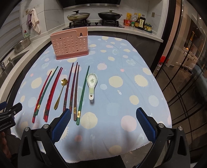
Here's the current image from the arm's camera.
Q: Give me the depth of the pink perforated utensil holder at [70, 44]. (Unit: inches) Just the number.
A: 12.6
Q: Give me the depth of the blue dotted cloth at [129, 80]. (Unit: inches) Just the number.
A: 11.6
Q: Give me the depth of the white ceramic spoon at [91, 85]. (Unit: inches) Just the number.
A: 10.3
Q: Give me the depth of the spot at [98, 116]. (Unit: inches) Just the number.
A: 8.0
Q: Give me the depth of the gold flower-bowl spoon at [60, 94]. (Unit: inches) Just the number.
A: 9.4
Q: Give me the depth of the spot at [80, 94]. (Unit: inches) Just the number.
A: 9.6
